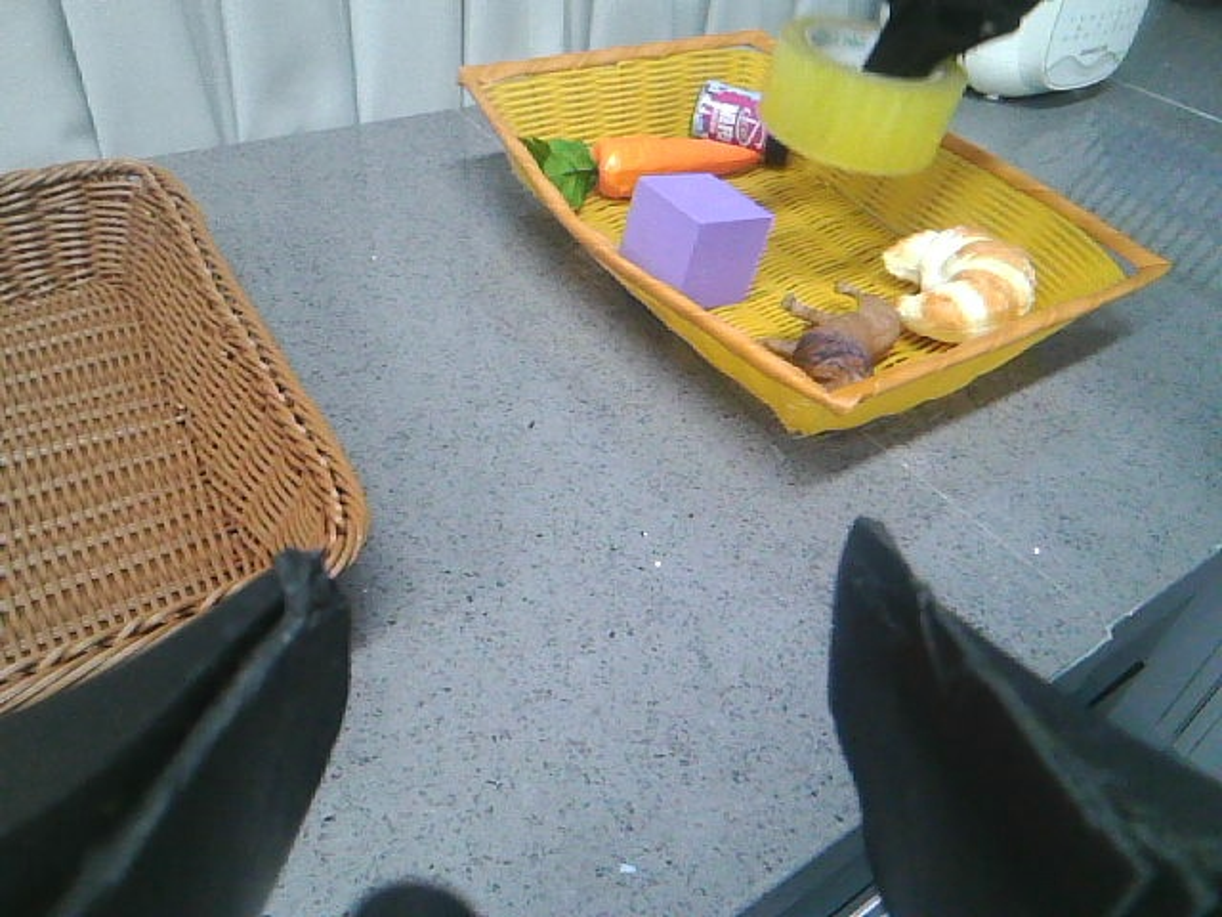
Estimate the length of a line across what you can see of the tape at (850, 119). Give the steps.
Physical size: about 10.3 cm
Edges: (772, 60), (941, 136)
Size in the image = sqrt((941 - 772)^2 + (136 - 60)^2) = 185 px
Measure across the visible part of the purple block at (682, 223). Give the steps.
Physical size: about 8.4 cm
Edges: (635, 194), (755, 269)
Size in the image = sqrt((755 - 635)^2 + (269 - 194)^2) = 142 px
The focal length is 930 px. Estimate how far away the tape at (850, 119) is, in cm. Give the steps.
Depth = focal length * physical size / size in the image = 930 * 10.3 / 185 = 51.8 cm
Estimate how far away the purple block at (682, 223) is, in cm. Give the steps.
Depth = focal length * physical size / size in the image = 930 * 8.4 / 142 = 55.0 cm
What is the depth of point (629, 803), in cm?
33.3
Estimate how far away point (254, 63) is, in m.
0.69
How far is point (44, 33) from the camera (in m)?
0.60
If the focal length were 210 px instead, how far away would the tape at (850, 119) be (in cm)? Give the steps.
Depth = focal length * physical size / size in the image = 210 * 10.3 / 185 = 11.7 cm
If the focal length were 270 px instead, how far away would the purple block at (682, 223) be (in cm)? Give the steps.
Depth = focal length * physical size / size in the image = 270 * 8.4 / 142 = 16.0 cm
